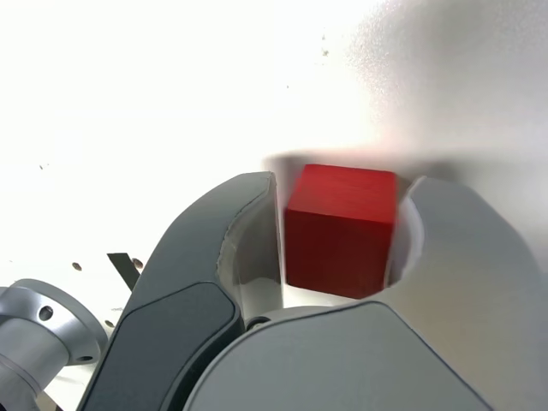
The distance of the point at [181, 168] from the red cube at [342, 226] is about ten centimetres.
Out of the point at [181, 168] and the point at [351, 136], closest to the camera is the point at [351, 136].
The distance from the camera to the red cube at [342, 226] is twelve centimetres.
